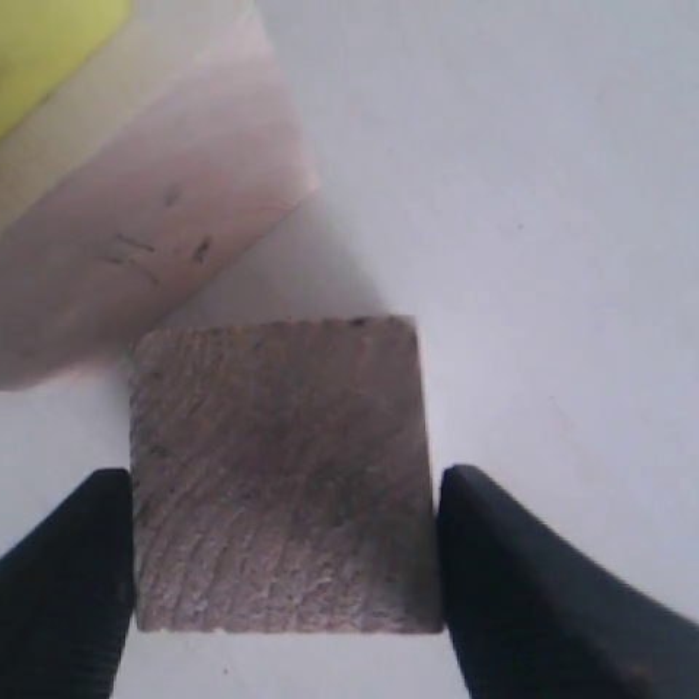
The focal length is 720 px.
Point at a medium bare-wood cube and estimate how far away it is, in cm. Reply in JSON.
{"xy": [284, 517], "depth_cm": 11.4}
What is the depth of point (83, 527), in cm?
11.1
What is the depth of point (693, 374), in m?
0.15
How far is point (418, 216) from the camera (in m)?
0.17
